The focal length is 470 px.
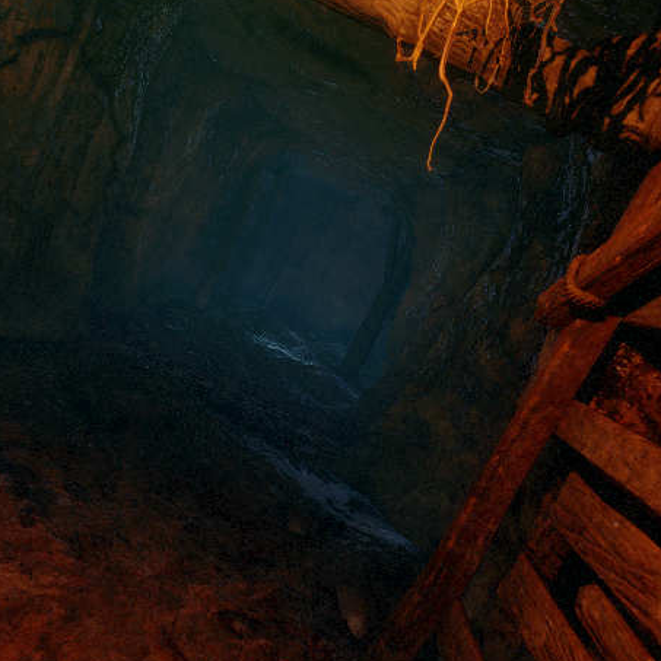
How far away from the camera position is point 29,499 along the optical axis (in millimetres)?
3227

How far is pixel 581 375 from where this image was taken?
250cm

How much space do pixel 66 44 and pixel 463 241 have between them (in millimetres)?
5782

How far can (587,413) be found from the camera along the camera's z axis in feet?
7.71

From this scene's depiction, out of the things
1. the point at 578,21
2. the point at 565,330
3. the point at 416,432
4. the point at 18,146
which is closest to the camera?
the point at 565,330

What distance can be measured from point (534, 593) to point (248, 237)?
13.4 metres

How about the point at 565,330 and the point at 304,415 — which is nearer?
the point at 565,330

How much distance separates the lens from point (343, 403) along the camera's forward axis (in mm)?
9309

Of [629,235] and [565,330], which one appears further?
[565,330]

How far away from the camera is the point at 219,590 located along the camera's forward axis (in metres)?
3.22

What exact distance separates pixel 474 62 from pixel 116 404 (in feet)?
15.0

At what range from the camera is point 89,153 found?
5639 mm

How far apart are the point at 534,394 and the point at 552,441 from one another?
835 mm

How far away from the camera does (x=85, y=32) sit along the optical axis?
15.3 feet

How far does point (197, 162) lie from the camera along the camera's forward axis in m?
9.31

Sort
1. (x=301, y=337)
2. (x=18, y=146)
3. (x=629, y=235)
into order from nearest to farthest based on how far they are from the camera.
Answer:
1. (x=629, y=235)
2. (x=18, y=146)
3. (x=301, y=337)

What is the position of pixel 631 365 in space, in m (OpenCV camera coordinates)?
(1.66, 0.20, 2.59)

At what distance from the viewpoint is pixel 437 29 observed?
2.47 m

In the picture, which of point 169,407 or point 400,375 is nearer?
point 169,407

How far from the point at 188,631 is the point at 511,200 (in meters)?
6.35

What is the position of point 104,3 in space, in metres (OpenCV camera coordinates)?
(-2.21, -3.17, 4.69)

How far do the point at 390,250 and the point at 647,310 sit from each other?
9.51 m

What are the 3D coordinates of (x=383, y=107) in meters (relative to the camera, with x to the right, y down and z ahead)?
(0.67, -2.84, 6.13)
